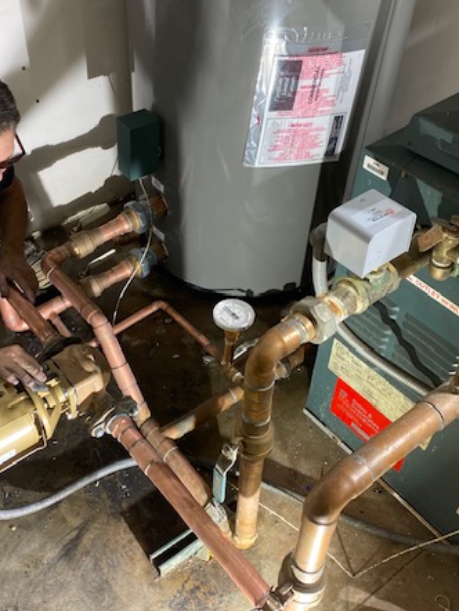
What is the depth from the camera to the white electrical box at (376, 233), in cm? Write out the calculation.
Edges: (328, 255), (408, 208)
Actual span across the view ~ 13.2 cm
Span in pixels = sqrt((408 - 328)**2 + (255 - 208)**2) = 93 px
Focal length ~ 660 px
Depth = focal length * actual span / span in pixels = 660 * 13.2 / 93 = 93.7 cm
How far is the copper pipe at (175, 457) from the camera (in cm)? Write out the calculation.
Edges: (142, 423), (209, 502)
Actual span across the view ~ 20.8 cm
Span in pixels = sqrt((209 - 142)**2 + (502 - 423)**2) = 104 px
Depth = focal length * actual span / span in pixels = 660 * 20.8 / 104 = 132.0 cm
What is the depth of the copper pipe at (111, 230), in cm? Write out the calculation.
Edges: (73, 254), (163, 200)
Actual span across the view ~ 27.9 cm
Span in pixels = sqrt((163 - 73)**2 + (254 - 200)**2) = 105 px
Depth = focal length * actual span / span in pixels = 660 * 27.9 / 105 = 175.4 cm
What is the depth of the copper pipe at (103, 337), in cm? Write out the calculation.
Edges: (46, 257), (142, 423)
Actual span across the view ~ 41.9 cm
Span in pixels = sqrt((142 - 46)**2 + (423 - 257)**2) = 192 px
Depth = focal length * actual span / span in pixels = 660 * 41.9 / 192 = 144.0 cm
